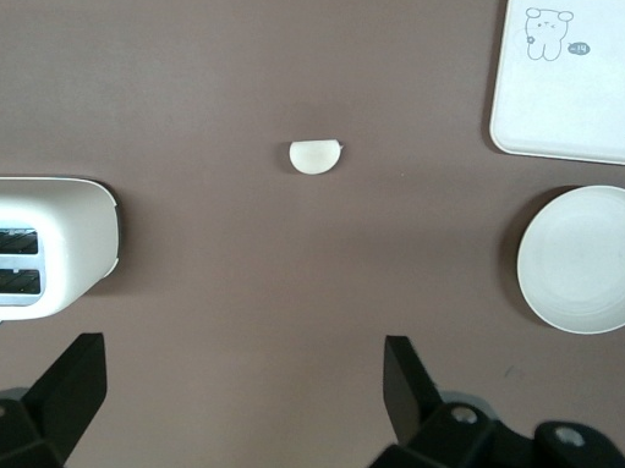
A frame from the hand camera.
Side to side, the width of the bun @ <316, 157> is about 4.2 cm.
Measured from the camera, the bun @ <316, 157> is 60.4 cm away.
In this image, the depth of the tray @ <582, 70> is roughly 59.8 cm.
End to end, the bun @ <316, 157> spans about 6.4 cm.
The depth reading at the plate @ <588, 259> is 63.2 cm.
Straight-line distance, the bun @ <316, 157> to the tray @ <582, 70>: 35.7 cm.
